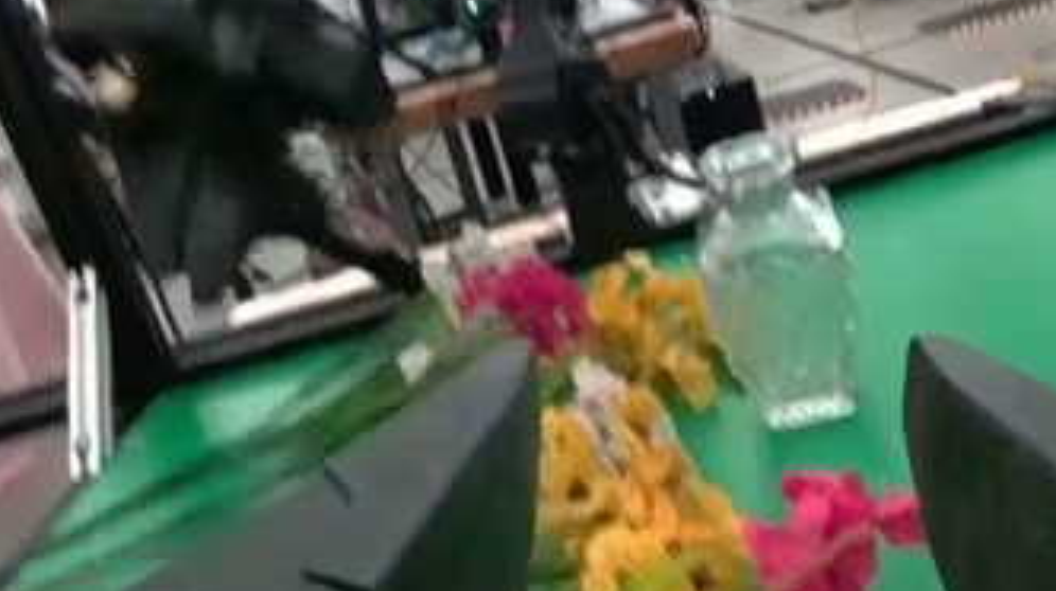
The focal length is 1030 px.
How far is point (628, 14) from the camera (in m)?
2.119
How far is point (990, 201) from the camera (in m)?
0.695
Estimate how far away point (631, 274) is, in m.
0.595
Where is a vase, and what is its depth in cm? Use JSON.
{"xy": [774, 246], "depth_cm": 45.8}
